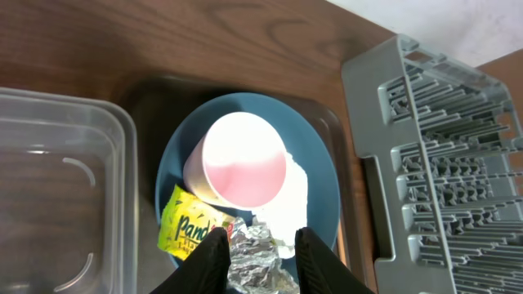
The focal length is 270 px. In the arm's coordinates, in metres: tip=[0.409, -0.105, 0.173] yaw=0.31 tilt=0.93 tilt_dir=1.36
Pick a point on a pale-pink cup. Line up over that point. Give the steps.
Pale-pink cup: at (234, 167)
Where the gripper would land: (167, 235)
Error right in the image ≈ 0.036 m
Error up in the image ≈ 0.050 m
Image right, in the arm's axes = (cos(yaw), sin(yaw)) = (cos(0.31), sin(0.31)) = (0.952, 0.305)
Image up, in the arm's axes = (-sin(yaw), cos(yaw)) = (-0.305, 0.952)
Move = error right · image right + error up · image up = 0.036 · (0.952, 0.305) + 0.050 · (-0.305, 0.952) = (0.019, 0.059) m
Goal = tip + move = (0.409, -0.105) + (0.019, 0.059) = (0.428, -0.046) m
Distance to move = √(0.019² + 0.059²) = 0.062 m
Lined up already (within 0.02 m)? 0.062 ≥ 0.02, so no
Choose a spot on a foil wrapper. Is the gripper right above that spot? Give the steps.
Foil wrapper: at (257, 276)
Where the gripper would land: (167, 235)
Error right in the image ≈ 0.080 m
Error up in the image ≈ -0.033 m
Image right, in the arm's axes = (cos(yaw), sin(yaw)) = (cos(0.31), sin(0.31)) = (0.952, 0.305)
Image up, in the arm's axes = (-sin(yaw), cos(yaw)) = (-0.305, 0.952)
Move = error right · image right + error up · image up = 0.080 · (0.952, 0.305) + (-0.033) · (-0.305, 0.952) = (0.086, -0.007) m
Goal = tip + move = (0.409, -0.105) + (0.086, -0.007) = (0.495, -0.112) m
Distance to move = √(0.086² + (-0.007)²) = 0.086 m
Lined up (within 0.02 m)? 0.086 ≥ 0.02, so no
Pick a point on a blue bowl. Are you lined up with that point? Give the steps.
Blue bowl: at (302, 140)
Where the gripper would land: (167, 235)
Error right in the image ≈ 0.146 m
Error up in the image ≈ 0.108 m
Image right, in the arm's axes = (cos(yaw), sin(yaw)) = (cos(0.31), sin(0.31)) = (0.952, 0.305)
Image up, in the arm's axes = (-sin(yaw), cos(yaw)) = (-0.305, 0.952)
Move = error right · image right + error up · image up = 0.146 · (0.952, 0.305) + 0.108 · (-0.305, 0.952) = (0.106, 0.147) m
Goal = tip + move = (0.409, -0.105) + (0.106, 0.147) = (0.515, 0.042) m
Distance to move = √(0.106² + 0.147²) = 0.181 m
Lined up (within 0.02 m)? 0.181 ≥ 0.02, so no
